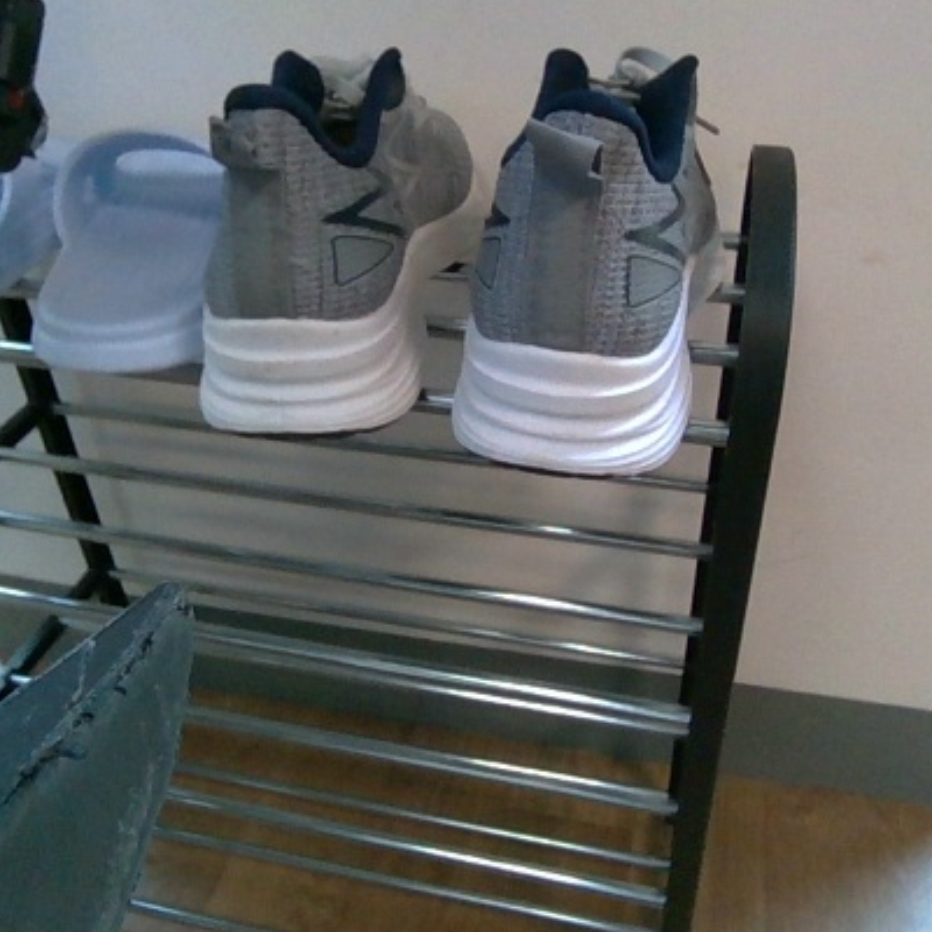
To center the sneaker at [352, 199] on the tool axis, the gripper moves 60 millimeters to the left and 29 millimeters down.
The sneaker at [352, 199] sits 248 millimeters from the gripper's fingertips.
